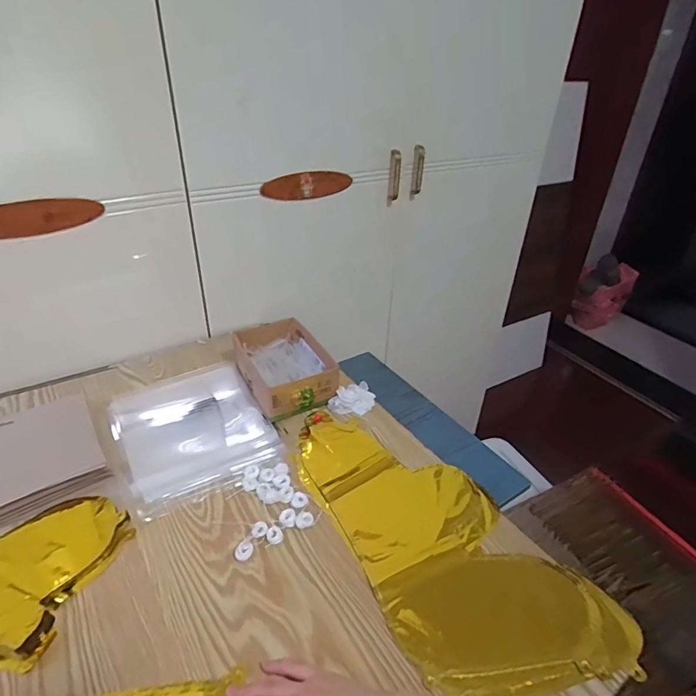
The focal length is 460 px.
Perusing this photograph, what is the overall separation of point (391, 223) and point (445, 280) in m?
0.558

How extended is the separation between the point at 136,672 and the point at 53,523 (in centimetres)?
22.1

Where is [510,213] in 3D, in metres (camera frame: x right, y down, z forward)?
(0.482, -0.398, 1.370)

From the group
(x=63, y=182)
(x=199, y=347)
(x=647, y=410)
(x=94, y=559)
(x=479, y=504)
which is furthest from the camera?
(x=647, y=410)

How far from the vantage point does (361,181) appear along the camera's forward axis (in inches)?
42.43

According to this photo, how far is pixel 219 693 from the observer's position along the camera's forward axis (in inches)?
16.75

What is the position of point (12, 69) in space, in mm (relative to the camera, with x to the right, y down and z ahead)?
(-460, -382, 632)

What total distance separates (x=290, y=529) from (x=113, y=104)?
2.228ft

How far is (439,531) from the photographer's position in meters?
0.591

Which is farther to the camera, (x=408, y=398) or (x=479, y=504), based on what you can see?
(x=408, y=398)

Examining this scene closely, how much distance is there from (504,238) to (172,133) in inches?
40.92

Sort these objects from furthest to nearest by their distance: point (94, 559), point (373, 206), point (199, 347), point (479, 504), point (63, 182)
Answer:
point (373, 206) → point (199, 347) → point (63, 182) → point (479, 504) → point (94, 559)

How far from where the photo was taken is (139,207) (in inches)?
31.67

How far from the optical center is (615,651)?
1.606 ft

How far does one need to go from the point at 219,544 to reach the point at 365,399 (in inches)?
13.00

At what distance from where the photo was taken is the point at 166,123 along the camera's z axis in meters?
0.741

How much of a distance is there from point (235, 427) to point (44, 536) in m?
0.279

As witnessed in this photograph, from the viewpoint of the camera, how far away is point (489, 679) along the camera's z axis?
45.0cm

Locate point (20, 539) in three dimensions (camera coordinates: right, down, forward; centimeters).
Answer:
(-38.8, 22.7, 54.7)

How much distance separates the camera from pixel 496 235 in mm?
1446

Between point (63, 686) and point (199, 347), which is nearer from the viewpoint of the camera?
point (63, 686)

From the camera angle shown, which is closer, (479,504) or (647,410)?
(479,504)

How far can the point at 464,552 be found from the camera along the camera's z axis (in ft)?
1.829
